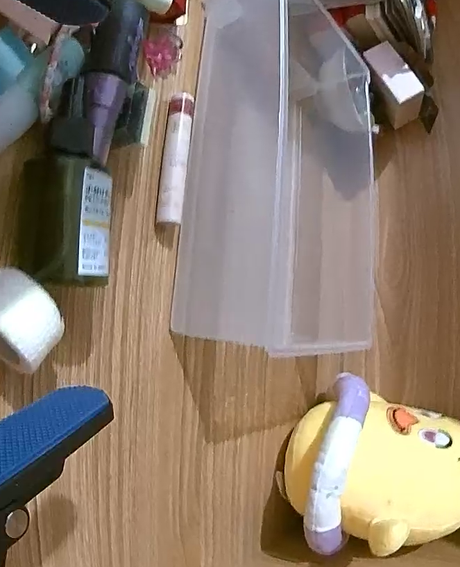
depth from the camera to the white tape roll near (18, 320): 14 centimetres
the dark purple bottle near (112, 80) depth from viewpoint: 18 centimetres
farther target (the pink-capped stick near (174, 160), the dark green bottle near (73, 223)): the pink-capped stick
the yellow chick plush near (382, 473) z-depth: 29 centimetres
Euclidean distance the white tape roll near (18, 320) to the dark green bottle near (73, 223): 4 centimetres
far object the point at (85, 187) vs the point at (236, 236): the point at (236, 236)
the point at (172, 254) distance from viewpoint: 26 centimetres
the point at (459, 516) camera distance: 26 centimetres
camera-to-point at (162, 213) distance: 24 centimetres
